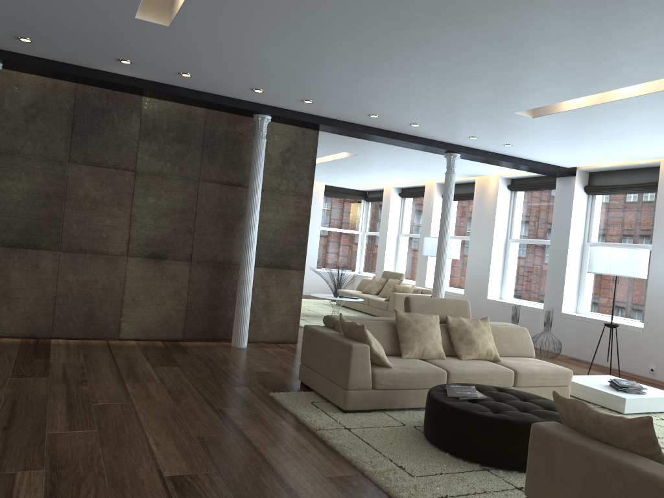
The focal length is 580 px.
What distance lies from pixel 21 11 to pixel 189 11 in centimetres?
151

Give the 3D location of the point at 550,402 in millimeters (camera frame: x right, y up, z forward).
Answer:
(1656, -1160, 4350)

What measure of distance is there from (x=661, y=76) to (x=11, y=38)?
573 cm

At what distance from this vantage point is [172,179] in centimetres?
698

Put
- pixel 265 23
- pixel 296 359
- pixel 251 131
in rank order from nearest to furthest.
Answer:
pixel 265 23, pixel 296 359, pixel 251 131

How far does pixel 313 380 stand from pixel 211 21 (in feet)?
10.3

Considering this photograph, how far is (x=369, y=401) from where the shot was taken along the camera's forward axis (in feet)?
15.6

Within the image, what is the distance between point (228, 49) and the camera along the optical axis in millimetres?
5062

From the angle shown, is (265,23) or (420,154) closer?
(265,23)

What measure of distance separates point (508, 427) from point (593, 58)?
282 cm

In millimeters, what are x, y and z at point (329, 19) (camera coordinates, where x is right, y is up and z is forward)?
(-21, 1660, 4165)

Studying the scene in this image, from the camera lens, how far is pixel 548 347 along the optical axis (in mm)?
9487

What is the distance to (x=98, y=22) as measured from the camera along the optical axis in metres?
4.71

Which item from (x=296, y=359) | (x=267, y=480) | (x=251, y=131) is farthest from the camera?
(x=251, y=131)

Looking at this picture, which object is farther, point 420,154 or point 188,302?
point 420,154

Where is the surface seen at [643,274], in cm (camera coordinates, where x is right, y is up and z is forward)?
(388, -32, 715)

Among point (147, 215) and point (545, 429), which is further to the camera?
point (147, 215)

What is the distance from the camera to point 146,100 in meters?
6.80

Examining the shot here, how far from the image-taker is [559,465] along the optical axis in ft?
8.89

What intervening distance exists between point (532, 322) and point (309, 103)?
18.7 ft

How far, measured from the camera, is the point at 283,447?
3836 mm

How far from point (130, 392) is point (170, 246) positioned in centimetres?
260

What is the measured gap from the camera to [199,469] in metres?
3.34
